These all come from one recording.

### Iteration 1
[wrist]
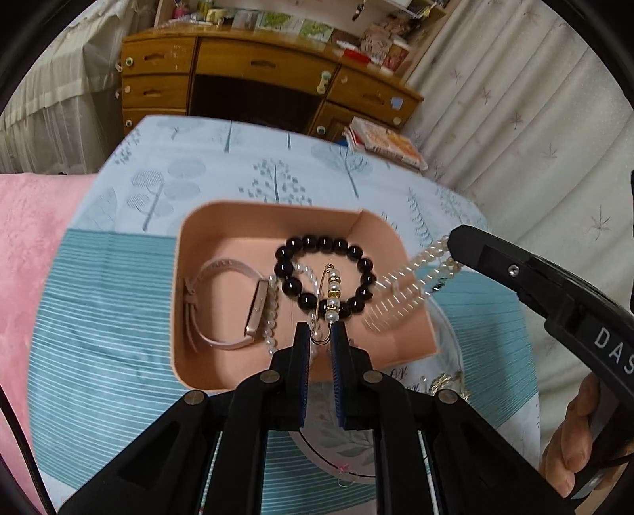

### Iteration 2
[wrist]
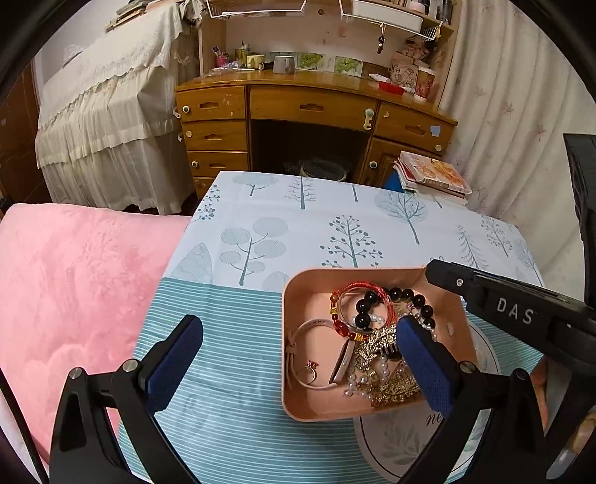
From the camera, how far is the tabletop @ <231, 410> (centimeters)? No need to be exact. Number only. 16
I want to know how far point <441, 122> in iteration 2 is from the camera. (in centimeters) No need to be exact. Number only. 66
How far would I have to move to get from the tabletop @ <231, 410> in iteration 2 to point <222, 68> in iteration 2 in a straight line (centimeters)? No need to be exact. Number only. 131
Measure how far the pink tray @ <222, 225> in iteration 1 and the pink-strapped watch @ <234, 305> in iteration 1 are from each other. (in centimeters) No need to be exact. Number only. 6
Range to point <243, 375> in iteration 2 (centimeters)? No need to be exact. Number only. 18
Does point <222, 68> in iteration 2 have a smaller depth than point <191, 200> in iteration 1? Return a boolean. false
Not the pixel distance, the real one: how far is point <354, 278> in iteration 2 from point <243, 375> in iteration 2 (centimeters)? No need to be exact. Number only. 14
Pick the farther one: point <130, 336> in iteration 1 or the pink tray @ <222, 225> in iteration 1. pink tray @ <222, 225> in iteration 1
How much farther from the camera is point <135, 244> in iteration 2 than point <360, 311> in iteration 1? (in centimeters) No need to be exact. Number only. 21
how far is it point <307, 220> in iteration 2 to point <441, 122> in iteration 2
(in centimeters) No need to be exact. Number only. 82
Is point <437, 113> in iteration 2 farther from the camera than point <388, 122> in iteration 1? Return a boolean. false
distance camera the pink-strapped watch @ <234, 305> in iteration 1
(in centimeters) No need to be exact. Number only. 17
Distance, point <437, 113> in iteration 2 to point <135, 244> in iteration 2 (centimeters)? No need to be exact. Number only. 109
